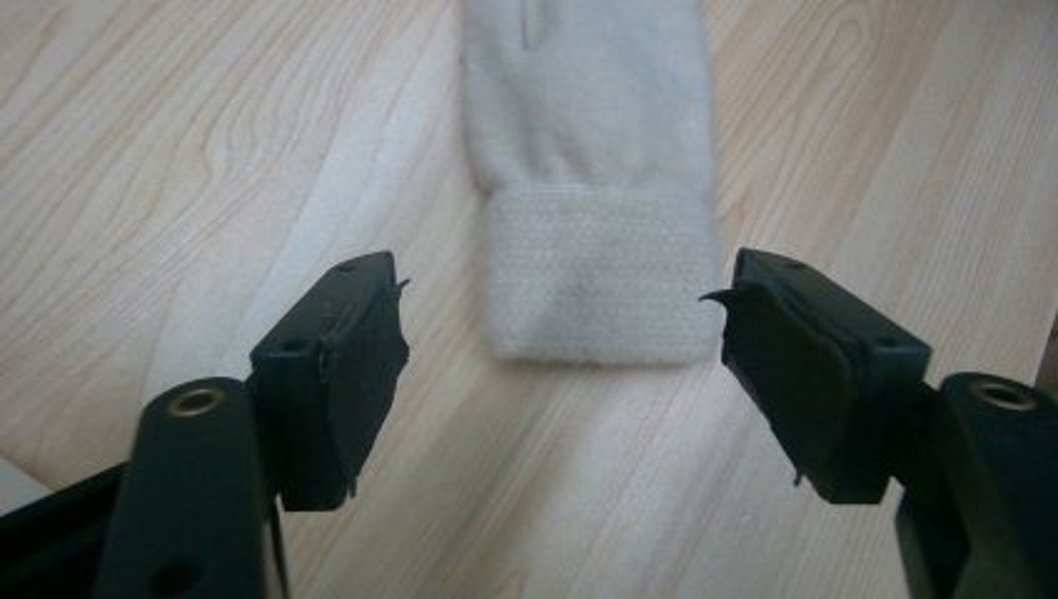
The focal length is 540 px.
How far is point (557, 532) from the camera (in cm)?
15.9
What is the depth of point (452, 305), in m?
0.173
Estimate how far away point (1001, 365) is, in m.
0.192
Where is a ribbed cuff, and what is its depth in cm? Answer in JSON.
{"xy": [605, 255], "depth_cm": 16.3}
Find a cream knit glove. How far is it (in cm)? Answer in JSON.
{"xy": [590, 116], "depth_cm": 16.6}
